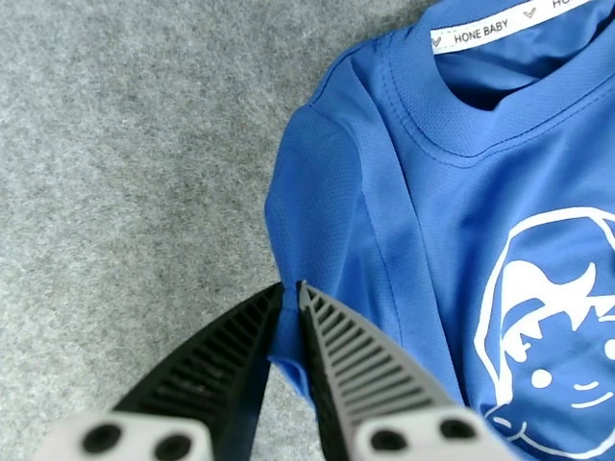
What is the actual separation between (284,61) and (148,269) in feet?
0.371

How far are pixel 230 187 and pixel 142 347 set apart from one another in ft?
0.289

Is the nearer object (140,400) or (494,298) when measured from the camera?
(140,400)

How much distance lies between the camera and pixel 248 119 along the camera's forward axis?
7.66 inches

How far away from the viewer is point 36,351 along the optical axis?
0.206 metres

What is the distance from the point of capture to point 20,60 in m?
0.184

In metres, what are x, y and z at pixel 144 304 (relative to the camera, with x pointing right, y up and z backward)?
(-0.077, -0.035, -0.206)

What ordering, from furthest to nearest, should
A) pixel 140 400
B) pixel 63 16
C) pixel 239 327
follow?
pixel 63 16 → pixel 239 327 → pixel 140 400

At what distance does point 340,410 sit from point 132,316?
6.00 inches

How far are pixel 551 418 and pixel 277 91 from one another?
20.6 cm

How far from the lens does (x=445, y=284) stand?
0.201 m

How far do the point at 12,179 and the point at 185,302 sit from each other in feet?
0.306

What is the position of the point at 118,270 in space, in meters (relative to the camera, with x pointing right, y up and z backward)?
(-0.088, -0.018, -0.202)

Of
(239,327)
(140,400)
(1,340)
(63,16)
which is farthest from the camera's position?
(1,340)

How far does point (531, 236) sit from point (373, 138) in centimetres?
9.0

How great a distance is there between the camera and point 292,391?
21.8 cm

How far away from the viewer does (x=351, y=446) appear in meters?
0.073

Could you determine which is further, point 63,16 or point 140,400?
point 63,16

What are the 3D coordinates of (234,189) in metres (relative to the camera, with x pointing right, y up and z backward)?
(-0.033, 0.019, -0.199)

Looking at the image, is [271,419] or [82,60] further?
[271,419]

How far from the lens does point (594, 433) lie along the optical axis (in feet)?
0.711

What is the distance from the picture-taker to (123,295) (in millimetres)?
204

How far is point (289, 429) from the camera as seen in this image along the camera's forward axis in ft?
0.726
